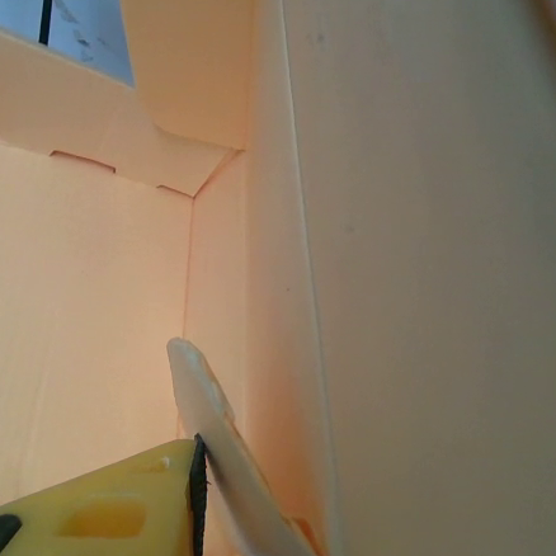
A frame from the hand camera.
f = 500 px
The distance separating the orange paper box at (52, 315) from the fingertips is 10.4 cm.
